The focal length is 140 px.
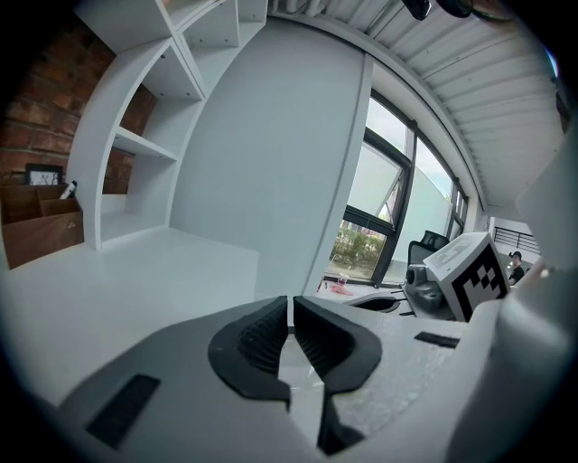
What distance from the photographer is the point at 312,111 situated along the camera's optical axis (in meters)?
0.723

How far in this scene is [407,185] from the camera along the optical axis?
1.289 m

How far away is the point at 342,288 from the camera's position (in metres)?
1.220

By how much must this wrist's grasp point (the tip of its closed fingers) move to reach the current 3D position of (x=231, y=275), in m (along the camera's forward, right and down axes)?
(0.202, -0.152, 0.056)

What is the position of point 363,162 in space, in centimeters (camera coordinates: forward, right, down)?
(124.4, 76.5, -71.8)

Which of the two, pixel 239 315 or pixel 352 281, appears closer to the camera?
pixel 239 315

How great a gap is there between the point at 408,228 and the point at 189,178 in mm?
2266

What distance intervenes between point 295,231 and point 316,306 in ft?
2.502

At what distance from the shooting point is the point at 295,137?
740 mm

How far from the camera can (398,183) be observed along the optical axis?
1.379m

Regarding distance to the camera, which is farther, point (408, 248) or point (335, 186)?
point (408, 248)

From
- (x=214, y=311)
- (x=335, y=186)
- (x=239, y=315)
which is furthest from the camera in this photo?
(x=335, y=186)

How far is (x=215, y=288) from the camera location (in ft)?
0.794

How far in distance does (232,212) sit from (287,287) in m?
0.613

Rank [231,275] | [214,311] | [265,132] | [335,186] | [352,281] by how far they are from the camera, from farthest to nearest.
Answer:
[352,281]
[335,186]
[265,132]
[231,275]
[214,311]

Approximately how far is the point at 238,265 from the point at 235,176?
1.849 ft

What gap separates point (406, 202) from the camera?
4.286 ft

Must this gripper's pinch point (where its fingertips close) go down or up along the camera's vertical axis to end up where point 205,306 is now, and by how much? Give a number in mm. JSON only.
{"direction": "down", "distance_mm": 73}

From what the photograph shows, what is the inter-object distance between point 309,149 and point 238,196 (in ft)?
1.693

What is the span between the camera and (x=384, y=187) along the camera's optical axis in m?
1.357

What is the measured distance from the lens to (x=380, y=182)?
4.373 ft

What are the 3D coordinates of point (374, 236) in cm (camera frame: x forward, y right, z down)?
(139.3, 94.2, 6.4)

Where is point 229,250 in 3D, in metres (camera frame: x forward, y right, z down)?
(0.444, -0.208, 0.066)

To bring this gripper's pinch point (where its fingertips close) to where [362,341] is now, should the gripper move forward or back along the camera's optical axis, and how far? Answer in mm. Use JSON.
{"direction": "back", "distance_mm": 63}

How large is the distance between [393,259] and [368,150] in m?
1.315

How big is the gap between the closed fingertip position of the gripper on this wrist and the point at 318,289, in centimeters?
107.5
